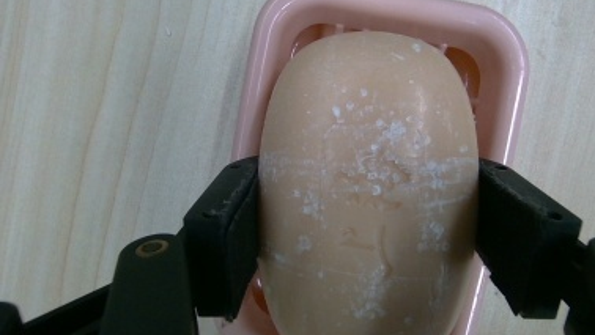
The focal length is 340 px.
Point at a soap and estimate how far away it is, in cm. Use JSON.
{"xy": [369, 143], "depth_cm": 7.4}
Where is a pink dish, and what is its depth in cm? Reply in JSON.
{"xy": [320, 7], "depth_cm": 10.9}
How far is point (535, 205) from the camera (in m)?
0.071
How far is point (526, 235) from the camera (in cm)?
7.1
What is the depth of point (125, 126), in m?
0.133
